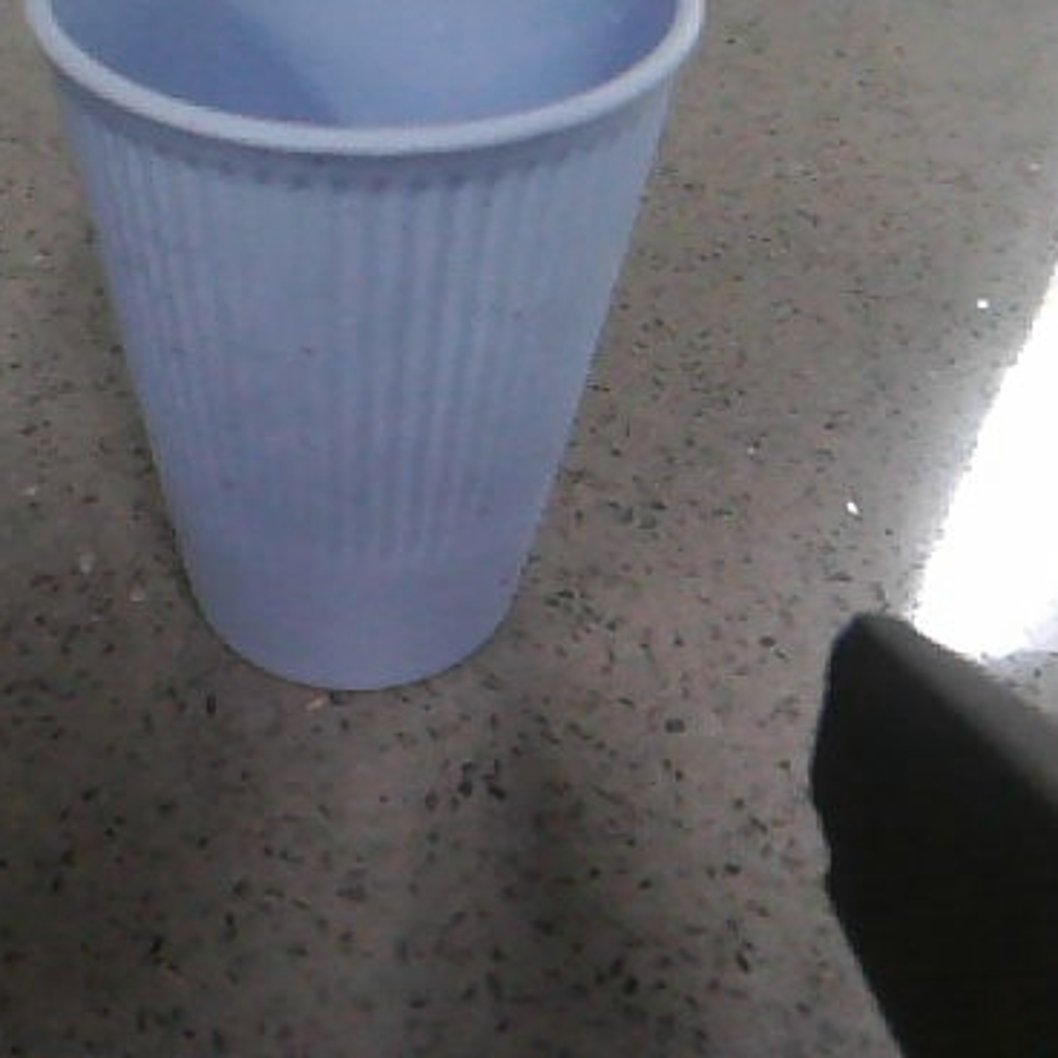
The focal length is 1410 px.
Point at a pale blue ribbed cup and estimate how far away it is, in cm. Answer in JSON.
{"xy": [366, 81], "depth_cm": 22.3}
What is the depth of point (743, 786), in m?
0.210
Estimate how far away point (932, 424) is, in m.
0.274
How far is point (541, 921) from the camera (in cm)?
19.3
